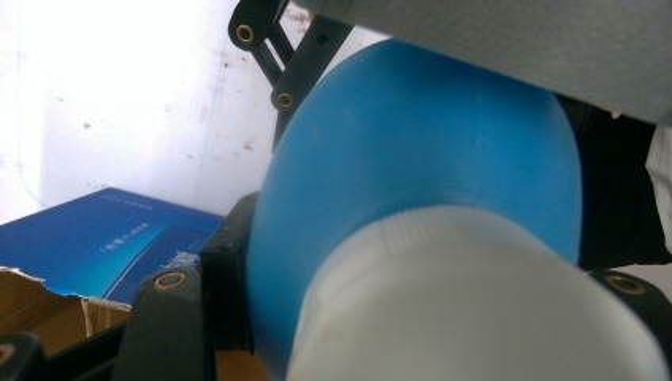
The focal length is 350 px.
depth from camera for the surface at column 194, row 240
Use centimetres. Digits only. 28.5
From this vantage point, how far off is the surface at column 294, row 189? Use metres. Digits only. 0.081
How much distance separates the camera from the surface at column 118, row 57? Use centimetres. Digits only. 31.1
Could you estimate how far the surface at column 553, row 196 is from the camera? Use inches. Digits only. 3.1
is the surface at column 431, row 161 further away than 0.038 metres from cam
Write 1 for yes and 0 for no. 1
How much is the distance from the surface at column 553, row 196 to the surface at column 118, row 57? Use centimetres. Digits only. 36.2
